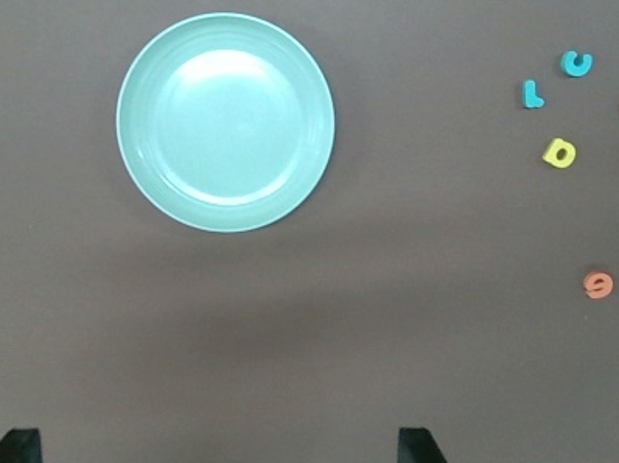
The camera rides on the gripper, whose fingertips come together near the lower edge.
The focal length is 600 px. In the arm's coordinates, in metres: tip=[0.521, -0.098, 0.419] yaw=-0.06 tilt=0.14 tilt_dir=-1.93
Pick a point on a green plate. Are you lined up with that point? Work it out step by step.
Green plate: pixel (227, 123)
Where the gripper would land: (266, 181)
Offset right in the picture: about -0.035 m
Offset up in the picture: about 0.055 m
Picture right, in the arm's axes = (cos(yaw), sin(yaw)) = (cos(-0.06), sin(-0.06)) = (0.998, -0.060)
Picture up, in the arm's axes = (-sin(yaw), cos(yaw)) = (0.060, 0.998)
Move = offset right * picture right + offset up * picture up = -0.035 * (0.998, -0.060) + 0.055 * (0.060, 0.998) = (-0.032, 0.057) m
New position = tip + move = (0.521, -0.098) + (-0.032, 0.057) = (0.489, -0.041) m
Distance to move = sqrt((-0.032)^2 + 0.057^2) = 0.065 m
Lined up (within 0.02 m)? 0.065 >= 0.02, so no
